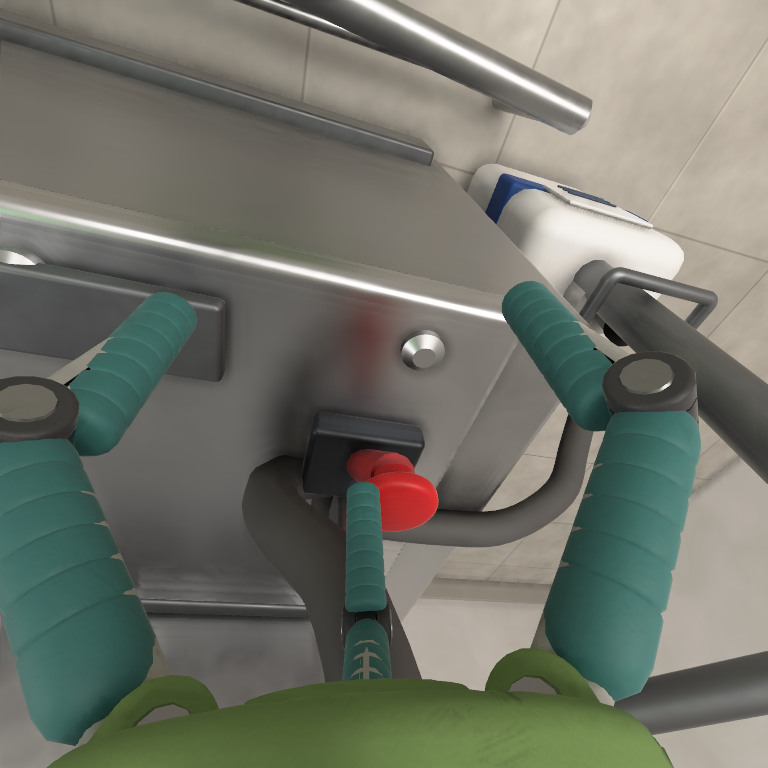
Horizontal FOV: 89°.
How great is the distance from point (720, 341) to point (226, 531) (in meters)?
1.76

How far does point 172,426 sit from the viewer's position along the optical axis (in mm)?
302

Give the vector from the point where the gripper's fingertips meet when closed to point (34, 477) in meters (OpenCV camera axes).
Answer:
(-0.043, 0.014, -0.072)

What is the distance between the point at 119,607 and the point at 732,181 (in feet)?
5.06

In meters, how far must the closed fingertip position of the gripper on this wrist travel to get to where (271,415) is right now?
0.19

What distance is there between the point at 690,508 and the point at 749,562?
33.0 cm

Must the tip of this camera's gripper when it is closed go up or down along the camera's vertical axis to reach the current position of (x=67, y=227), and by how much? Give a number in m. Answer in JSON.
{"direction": "up", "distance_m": 0.084}

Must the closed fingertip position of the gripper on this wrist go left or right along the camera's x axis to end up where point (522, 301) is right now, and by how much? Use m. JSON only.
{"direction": "right", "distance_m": 0.046}

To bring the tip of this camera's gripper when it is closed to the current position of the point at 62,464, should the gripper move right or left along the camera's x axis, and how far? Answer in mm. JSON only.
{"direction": "left", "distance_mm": 42}

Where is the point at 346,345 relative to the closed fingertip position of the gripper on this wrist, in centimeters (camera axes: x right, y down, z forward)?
(-1.6, -2.6, 13.5)

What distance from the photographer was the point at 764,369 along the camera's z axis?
59.81 inches

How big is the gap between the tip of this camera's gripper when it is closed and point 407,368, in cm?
15.4

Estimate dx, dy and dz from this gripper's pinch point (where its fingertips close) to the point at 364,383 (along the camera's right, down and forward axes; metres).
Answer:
(-0.005, 0.000, 0.157)

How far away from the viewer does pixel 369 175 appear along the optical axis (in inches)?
23.22

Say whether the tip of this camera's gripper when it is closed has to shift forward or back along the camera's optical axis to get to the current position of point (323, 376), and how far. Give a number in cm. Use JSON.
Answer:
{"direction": "forward", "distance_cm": 15.1}

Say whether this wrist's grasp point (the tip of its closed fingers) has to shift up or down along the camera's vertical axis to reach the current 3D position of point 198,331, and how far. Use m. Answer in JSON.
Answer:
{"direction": "up", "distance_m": 0.032}

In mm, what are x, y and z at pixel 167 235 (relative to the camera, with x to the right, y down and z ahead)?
(-122, -83, 217)

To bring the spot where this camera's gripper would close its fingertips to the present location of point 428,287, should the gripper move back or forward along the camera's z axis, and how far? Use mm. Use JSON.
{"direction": "forward", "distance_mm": 124}

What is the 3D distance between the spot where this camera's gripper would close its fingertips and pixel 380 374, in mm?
153

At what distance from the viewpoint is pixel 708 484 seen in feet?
6.49
